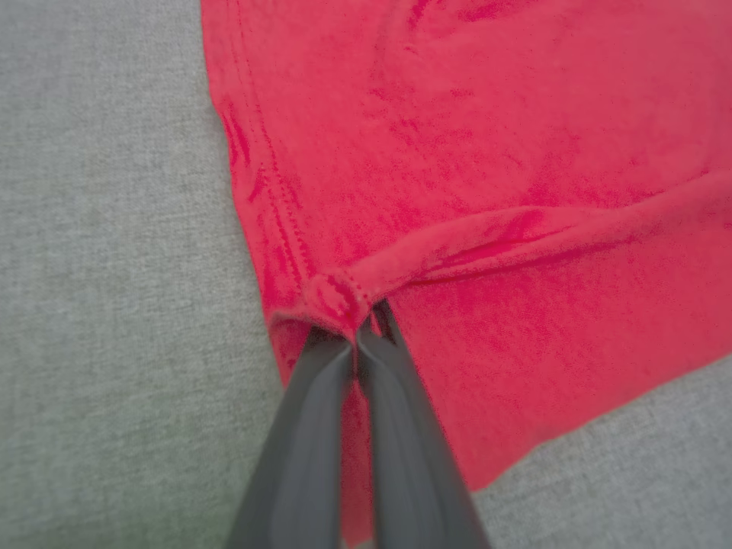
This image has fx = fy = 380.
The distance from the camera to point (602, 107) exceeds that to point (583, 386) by 5 centimeters.
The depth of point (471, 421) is 11 centimeters.
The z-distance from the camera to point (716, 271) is 14 centimeters.
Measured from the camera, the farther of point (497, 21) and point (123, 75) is point (497, 21).
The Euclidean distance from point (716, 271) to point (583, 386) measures 8 centimeters.
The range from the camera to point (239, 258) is 12 centimeters.
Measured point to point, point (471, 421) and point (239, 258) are 9 centimeters apart.
